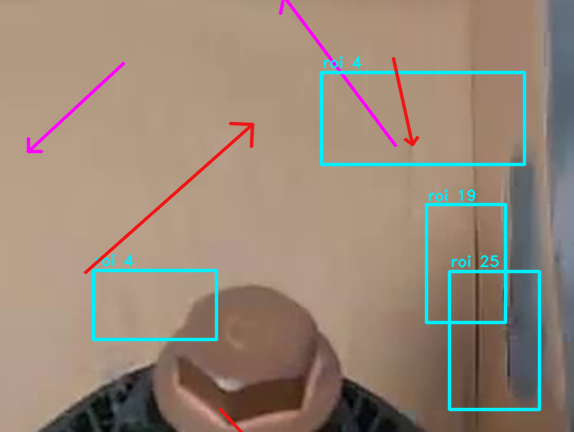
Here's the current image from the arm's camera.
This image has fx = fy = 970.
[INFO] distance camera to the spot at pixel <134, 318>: 21.2 centimeters
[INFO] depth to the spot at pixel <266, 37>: 23.9 centimeters
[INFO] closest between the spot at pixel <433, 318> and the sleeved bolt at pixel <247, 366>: the sleeved bolt at pixel <247, 366>
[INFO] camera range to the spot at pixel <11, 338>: 21.2 centimeters
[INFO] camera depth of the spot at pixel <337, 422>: 11.7 centimeters
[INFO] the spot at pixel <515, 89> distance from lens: 18.6 centimeters
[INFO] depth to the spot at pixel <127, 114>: 23.3 centimeters
